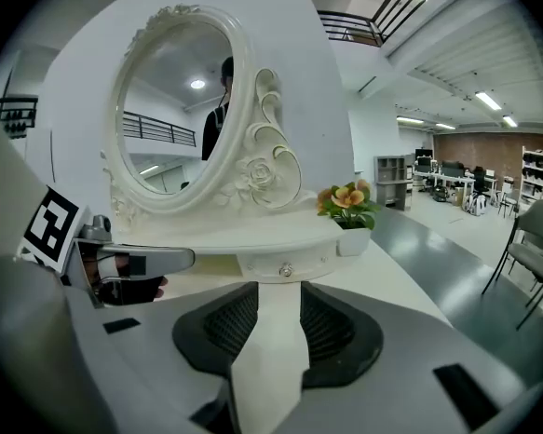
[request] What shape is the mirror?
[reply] Oval
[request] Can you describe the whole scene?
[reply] A black-fingered gripper points toward a white vanity with an ornate carved mirror, and a small potted flower stands at its side. A person in dark clothing is partly reflected in the mirror. Behind it on the right is a bright, open workspace with desks, chairs and shelves.
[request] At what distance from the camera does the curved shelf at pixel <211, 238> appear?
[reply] About 251 mm
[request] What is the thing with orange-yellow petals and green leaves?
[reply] A potted flower plant
